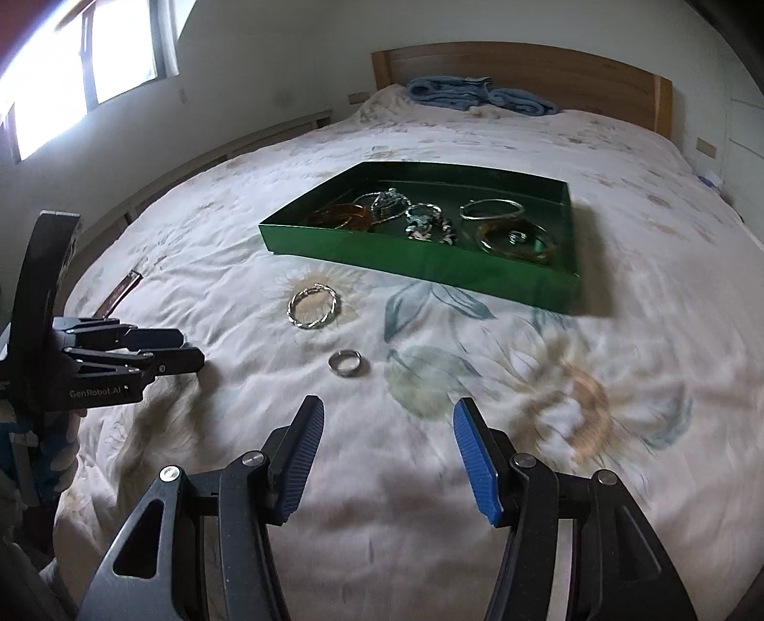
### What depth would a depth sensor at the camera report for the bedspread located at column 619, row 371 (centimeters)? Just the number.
13.9

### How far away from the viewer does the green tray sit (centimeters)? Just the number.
17.8

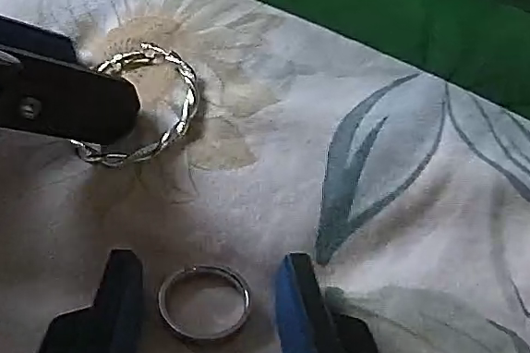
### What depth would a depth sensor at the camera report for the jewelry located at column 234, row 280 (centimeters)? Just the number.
12.2

